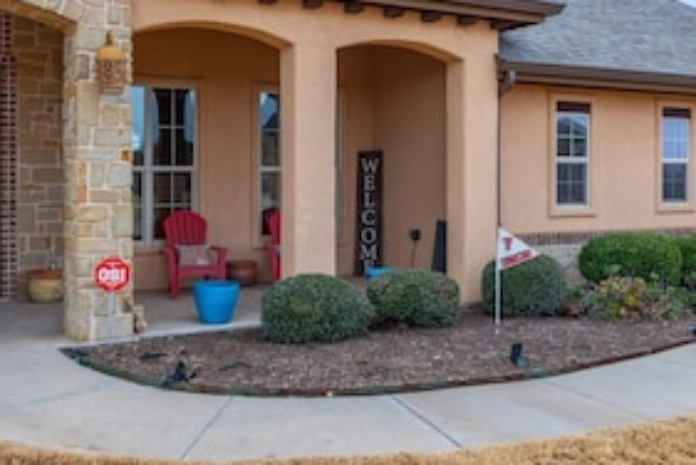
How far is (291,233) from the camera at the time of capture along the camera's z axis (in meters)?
7.98

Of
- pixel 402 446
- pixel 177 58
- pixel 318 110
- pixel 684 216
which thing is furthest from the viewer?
pixel 684 216

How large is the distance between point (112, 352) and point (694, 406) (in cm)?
462

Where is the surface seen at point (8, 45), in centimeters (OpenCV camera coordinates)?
(-394, -219, 891)

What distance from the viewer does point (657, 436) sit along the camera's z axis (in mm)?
4951

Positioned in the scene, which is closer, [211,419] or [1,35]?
[211,419]

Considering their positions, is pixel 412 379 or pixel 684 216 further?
pixel 684 216

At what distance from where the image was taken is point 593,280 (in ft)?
32.1

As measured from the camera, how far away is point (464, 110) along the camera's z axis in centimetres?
888

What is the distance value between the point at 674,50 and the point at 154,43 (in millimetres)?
7936

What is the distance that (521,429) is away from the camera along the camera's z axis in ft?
16.7

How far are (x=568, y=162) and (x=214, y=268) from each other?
16.8 ft

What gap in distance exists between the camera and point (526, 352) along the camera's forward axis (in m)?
7.05

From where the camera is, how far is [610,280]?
29.1 ft

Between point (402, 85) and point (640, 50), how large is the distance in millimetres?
3758

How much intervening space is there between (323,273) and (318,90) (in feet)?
6.20

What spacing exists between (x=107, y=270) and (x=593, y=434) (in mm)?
4292

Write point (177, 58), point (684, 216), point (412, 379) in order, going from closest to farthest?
1. point (412, 379)
2. point (177, 58)
3. point (684, 216)

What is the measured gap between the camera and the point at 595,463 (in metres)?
4.50

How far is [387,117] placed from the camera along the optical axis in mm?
11155

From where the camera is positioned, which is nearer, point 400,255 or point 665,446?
point 665,446

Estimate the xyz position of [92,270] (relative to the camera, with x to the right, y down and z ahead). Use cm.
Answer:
(-229, 32, 704)

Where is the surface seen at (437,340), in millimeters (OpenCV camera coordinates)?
(850, 1002, 7499)
